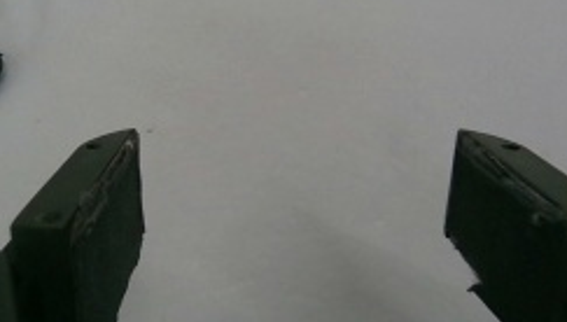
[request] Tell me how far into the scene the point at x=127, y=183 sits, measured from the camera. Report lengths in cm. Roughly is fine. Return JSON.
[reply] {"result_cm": 9}
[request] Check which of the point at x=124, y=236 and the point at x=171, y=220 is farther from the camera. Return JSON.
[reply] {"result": "point at x=171, y=220"}
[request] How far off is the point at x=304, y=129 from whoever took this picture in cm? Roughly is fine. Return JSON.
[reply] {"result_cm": 15}
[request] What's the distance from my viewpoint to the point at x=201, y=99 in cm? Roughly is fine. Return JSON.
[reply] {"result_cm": 15}
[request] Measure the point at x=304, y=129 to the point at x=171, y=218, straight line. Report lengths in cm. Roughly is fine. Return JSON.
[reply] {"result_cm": 5}
